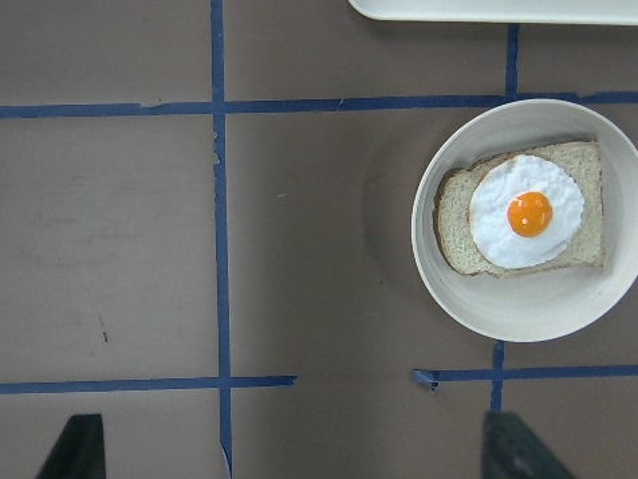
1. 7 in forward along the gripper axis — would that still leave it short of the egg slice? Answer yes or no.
yes
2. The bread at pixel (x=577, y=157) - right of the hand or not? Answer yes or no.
yes
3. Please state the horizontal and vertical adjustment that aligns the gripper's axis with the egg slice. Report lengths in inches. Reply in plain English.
Go 8 in right and 1 in up.
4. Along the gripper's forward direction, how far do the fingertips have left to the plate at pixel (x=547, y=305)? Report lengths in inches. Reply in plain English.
Around 14 in forward.
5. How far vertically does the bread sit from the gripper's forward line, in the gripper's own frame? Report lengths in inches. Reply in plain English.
2 in up.
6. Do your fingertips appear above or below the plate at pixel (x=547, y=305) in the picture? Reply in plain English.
In the picture, the fingertips are below the plate at pixel (x=547, y=305).
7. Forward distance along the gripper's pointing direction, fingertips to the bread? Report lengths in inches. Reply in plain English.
It's 14 in.
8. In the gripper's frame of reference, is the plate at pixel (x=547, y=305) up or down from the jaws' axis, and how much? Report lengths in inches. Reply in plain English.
Go 3 in down.
